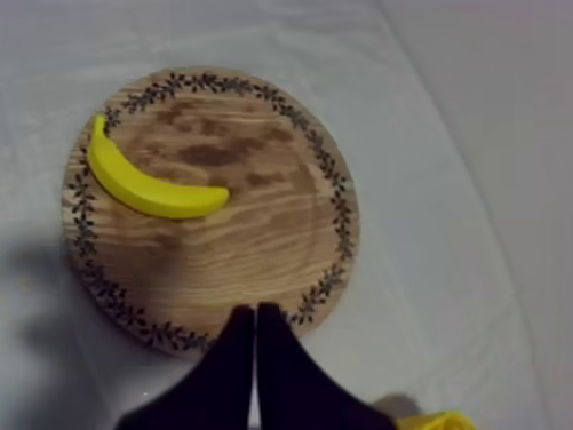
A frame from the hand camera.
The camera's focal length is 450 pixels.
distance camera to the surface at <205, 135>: 44 cm
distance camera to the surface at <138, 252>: 38 cm
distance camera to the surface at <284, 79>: 50 cm
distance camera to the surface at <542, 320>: 55 cm
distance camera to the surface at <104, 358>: 35 cm
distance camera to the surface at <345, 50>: 55 cm
